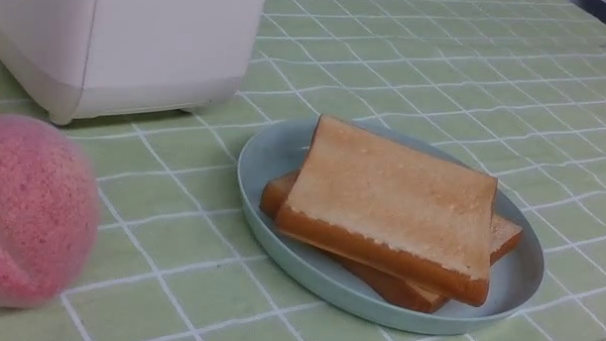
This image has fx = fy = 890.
- Distance of the plate at (268,167) from the lens in cm?
- Roughly 53.6 cm from the viewpoint.
- What's the depth of point (183,79) in this frame in cm?
- I'd estimate 52.3 cm.
- point (46,314) vs point (574,168), which is further away
- That's point (574,168).
- What's the depth to point (169,135) in cm?
- 54.4 cm.
